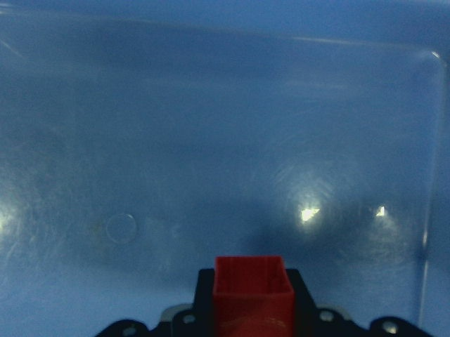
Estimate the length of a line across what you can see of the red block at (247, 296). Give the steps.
True size ≈ 3.2 cm
Endpoints: (213, 296), (294, 296)
Size in pixels = 294 - 213 = 81 px
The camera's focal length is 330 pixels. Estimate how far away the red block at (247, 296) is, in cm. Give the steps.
Depth = focal length * true size / size in pixels = 330 * 3.2 / 81 = 13.0 cm
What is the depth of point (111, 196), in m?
0.173
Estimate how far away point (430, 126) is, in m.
0.184
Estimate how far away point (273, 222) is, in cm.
18.0
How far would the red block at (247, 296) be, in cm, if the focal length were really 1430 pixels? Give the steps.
Depth = focal length * true size / size in pixels = 1430 * 3.2 / 81 = 56.5 cm
